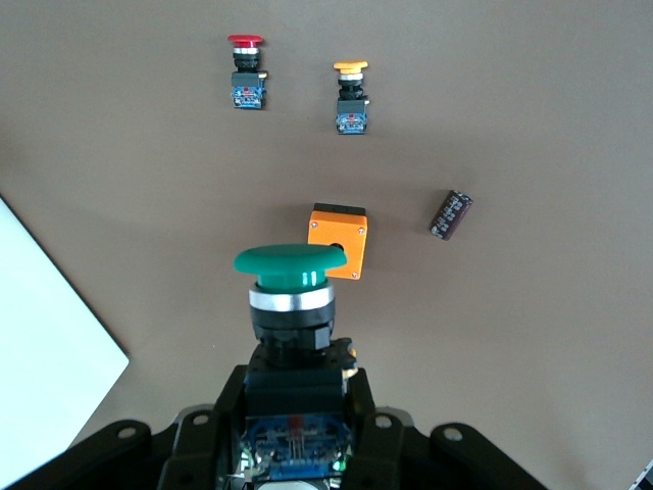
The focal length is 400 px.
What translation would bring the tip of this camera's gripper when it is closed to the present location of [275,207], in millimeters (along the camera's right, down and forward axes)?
(-63, -113, 383)

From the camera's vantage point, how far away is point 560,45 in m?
0.44

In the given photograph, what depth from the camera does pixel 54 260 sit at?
0.61 metres

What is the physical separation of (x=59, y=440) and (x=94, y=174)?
14.22 inches

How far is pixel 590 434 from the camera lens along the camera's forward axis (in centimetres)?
70.7

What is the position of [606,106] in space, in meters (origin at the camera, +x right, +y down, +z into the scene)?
(0.329, -0.166, 0.463)

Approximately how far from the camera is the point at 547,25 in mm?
430

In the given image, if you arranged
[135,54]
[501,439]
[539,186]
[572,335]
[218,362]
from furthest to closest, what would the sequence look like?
[501,439]
[218,362]
[572,335]
[539,186]
[135,54]

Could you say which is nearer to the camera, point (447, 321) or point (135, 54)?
point (135, 54)

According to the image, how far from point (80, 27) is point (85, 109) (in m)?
0.10

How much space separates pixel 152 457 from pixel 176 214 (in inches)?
19.43

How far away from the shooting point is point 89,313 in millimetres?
636

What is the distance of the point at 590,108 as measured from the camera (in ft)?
1.53

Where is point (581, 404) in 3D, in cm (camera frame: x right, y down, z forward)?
(43.5, 27.3, 67.5)

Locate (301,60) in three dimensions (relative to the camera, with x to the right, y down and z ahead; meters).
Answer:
(-0.032, -0.218, 0.461)

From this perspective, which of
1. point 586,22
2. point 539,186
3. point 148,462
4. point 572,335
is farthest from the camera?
point 572,335

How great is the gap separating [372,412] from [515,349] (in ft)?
1.96

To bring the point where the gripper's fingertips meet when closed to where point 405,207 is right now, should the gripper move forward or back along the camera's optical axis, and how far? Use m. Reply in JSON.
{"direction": "forward", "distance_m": 0.372}

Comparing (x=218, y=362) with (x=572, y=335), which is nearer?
(x=572, y=335)

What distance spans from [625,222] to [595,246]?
0.156ft

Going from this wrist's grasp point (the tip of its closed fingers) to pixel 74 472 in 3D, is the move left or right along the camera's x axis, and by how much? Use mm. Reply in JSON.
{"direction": "left", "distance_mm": 51}

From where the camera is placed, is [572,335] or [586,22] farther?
[572,335]

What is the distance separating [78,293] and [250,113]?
1.363ft

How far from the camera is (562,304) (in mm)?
589

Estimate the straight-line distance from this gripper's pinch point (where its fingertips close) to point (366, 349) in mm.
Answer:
502

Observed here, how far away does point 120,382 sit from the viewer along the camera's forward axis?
28.27 inches

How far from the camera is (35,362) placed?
1.719 feet
